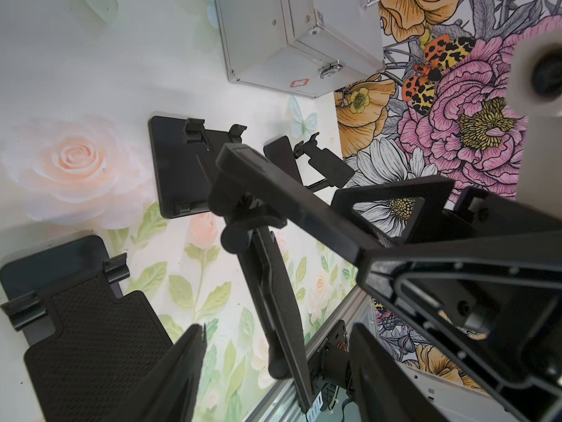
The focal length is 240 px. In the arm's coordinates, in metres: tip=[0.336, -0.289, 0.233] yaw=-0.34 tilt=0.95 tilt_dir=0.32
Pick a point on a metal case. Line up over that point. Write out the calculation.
Metal case: at (304, 47)
Where the gripper would land: (117, 264)
Error right in the image ≈ 0.171 m
Error up in the image ≈ 0.254 m
Image right, in the arm's axes = (cos(yaw), sin(yaw)) = (cos(-0.34), sin(-0.34)) = (0.943, -0.333)
Image up, in the arm's axes = (-sin(yaw), cos(yaw)) = (0.333, 0.943)
Move = error right × image right + error up × image up = 0.171 × (0.943, -0.333) + 0.254 × (0.333, 0.943) = (0.246, 0.183) m
Goal = tip + move = (0.336, -0.289) + (0.246, 0.183) = (0.582, -0.106) m
Length of the move = √(0.246² + 0.183²) = 0.307 m
Lined up to begin with (within 0.02 m)? 0.307 ≥ 0.02, so no
